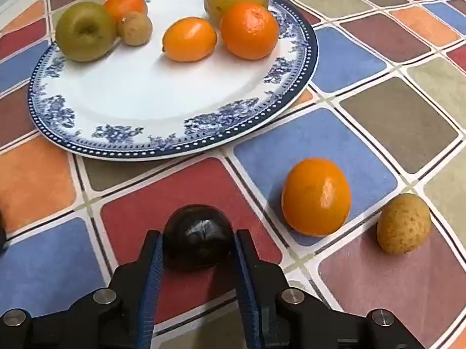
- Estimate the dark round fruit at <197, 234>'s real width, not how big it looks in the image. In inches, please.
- approx. 1.1 inches
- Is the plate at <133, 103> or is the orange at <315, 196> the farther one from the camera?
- the plate
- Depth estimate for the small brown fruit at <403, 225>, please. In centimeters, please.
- approx. 10.2 centimeters
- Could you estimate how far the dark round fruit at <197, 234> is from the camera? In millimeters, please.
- approx. 108 millimeters
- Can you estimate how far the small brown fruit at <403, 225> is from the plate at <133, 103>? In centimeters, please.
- approx. 16.4 centimeters
